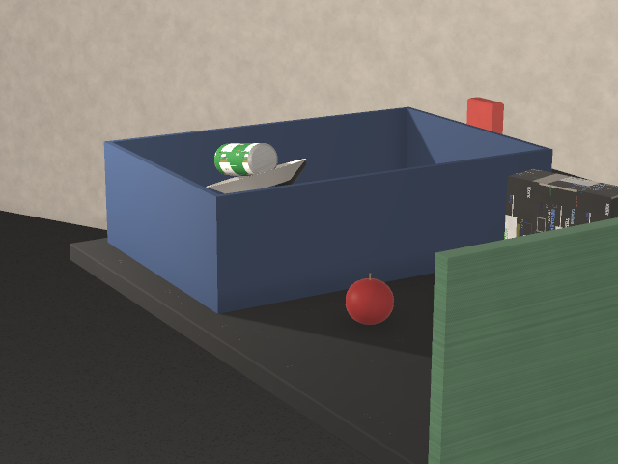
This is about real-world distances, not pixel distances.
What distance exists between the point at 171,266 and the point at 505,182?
1.765ft

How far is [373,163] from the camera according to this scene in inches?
95.66

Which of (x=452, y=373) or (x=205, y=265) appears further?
(x=205, y=265)

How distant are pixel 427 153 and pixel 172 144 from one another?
18.94 inches

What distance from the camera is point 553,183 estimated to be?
1775 millimetres

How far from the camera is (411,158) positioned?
2.449 metres

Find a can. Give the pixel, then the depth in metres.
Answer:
[245, 159], 2.096 metres

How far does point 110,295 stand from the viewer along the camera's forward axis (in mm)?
4796

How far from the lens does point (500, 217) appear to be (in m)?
2.101

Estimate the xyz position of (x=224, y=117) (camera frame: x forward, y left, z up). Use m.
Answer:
(5.151, 0.326, 0.442)

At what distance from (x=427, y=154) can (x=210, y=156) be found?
409mm

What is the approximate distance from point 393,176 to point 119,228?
1.552ft

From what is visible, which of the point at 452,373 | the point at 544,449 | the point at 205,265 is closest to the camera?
the point at 452,373

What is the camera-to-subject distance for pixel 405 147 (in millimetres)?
2458

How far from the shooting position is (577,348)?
4.712 feet

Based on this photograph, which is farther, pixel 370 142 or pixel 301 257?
pixel 370 142

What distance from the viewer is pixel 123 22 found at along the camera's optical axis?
5.288 metres

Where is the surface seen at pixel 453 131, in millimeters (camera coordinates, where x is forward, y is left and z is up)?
(2328, -252, 175)
